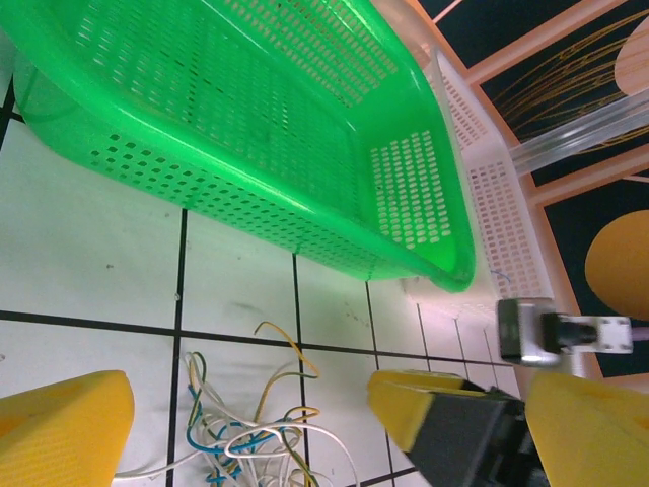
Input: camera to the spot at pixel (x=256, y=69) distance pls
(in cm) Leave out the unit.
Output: 36.5
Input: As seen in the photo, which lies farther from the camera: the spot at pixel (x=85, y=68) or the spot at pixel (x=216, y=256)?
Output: spot at pixel (x=216, y=256)
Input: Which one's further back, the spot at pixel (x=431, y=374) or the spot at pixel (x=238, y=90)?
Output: spot at pixel (x=238, y=90)
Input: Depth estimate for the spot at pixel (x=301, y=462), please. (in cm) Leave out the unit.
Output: 25.9
